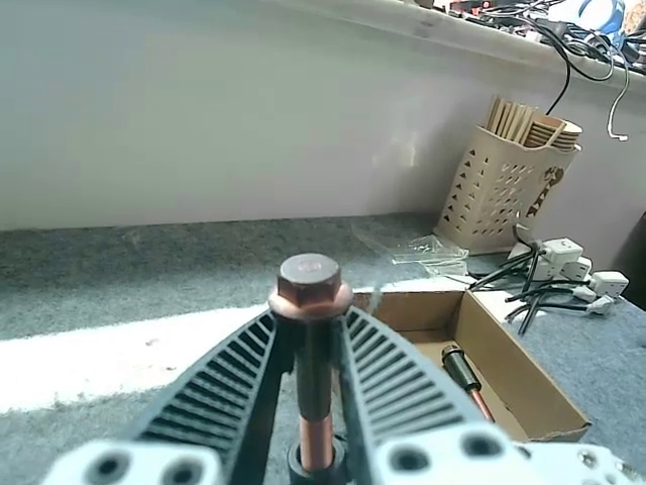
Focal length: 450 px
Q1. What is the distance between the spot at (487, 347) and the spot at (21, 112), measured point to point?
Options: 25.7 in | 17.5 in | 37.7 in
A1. 17.5 in

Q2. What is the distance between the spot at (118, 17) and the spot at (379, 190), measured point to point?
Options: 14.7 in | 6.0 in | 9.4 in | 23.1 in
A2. 14.7 in

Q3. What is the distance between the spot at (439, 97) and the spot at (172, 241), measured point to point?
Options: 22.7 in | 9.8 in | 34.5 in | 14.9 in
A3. 14.9 in

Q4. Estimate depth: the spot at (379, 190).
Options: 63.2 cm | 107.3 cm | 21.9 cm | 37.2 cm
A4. 63.2 cm

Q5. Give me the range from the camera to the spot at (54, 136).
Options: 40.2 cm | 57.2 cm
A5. 40.2 cm

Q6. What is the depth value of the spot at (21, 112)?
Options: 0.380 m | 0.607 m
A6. 0.380 m

